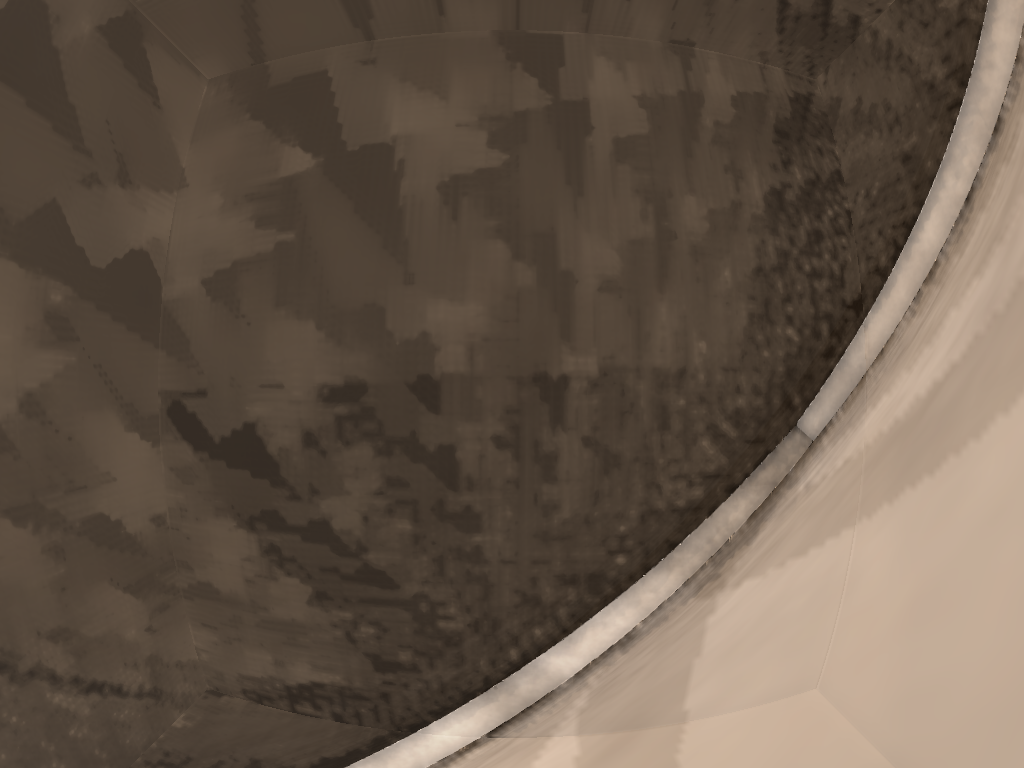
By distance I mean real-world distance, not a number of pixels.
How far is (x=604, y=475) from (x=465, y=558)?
0.096m

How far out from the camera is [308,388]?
90 millimetres

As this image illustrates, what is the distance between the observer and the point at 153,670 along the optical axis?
11.4cm

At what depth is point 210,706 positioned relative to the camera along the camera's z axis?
162mm

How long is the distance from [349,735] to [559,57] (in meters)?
0.677

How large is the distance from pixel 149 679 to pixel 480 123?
229 millimetres

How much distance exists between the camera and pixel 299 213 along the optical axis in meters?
0.066

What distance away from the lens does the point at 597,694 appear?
0.775ft

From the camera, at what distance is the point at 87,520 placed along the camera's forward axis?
67 millimetres

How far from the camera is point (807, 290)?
12.24 inches

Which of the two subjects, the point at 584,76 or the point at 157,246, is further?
the point at 584,76

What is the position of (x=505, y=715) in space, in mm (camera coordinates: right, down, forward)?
(-17, 856, 945)

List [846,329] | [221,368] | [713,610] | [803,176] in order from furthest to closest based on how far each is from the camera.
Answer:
[846,329]
[713,610]
[803,176]
[221,368]

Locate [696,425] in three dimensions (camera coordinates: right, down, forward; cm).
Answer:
(14.3, 3.2, 32.8)

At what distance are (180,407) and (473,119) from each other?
0.079 m

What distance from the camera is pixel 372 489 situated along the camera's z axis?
0.128 metres

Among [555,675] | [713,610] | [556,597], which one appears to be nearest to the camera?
[713,610]

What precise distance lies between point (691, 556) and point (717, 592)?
111.5 centimetres

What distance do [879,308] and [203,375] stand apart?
1.519 m

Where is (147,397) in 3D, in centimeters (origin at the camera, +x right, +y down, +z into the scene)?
(-6.9, 0.3, 6.5)

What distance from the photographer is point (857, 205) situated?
0.902 ft

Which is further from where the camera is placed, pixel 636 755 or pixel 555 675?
pixel 555 675
